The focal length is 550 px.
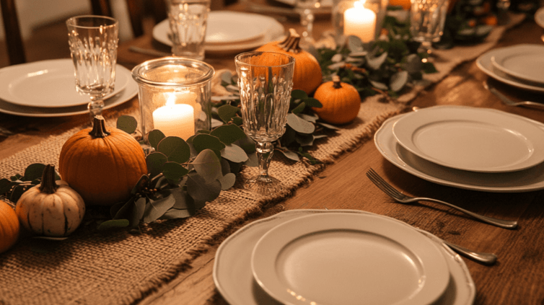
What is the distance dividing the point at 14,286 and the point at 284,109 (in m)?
0.43

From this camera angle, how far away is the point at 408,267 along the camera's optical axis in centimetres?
65

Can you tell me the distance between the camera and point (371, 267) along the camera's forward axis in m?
0.65

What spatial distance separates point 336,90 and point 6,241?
63 cm

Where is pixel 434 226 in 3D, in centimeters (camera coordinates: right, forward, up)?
(23, 79, -11)

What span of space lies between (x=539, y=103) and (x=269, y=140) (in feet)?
2.41

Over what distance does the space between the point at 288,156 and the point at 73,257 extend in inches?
15.7

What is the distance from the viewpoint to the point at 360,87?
49.1 inches

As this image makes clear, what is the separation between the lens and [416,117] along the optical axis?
105 cm

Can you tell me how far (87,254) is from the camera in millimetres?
703

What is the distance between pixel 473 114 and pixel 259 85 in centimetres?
51

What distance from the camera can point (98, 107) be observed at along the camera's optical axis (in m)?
1.02

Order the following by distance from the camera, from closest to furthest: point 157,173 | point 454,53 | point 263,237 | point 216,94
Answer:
1. point 263,237
2. point 157,173
3. point 216,94
4. point 454,53

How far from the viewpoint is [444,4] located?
4.47 feet

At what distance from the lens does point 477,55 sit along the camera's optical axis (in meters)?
1.56

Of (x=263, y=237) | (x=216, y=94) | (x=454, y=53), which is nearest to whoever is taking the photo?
(x=263, y=237)

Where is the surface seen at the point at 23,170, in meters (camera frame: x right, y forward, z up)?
(-0.40, 0.88, -0.03)

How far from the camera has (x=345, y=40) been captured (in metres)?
1.47

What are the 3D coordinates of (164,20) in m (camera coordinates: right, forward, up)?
(-0.33, 1.71, 0.41)

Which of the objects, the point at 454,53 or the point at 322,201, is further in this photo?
the point at 454,53

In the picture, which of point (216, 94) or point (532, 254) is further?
point (216, 94)

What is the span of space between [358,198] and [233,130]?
227mm

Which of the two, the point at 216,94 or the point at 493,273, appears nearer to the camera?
the point at 493,273
